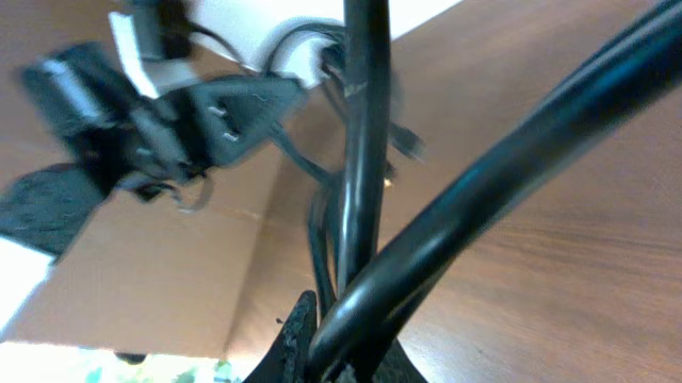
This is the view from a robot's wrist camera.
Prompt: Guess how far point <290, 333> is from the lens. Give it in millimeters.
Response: 69mm

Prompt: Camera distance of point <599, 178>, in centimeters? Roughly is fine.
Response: 32cm

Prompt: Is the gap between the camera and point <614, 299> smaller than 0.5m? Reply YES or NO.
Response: YES

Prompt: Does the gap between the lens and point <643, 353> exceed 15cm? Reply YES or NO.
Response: YES

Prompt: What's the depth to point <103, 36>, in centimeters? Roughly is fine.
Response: 82cm

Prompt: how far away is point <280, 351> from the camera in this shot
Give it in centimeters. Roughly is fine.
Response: 6cm

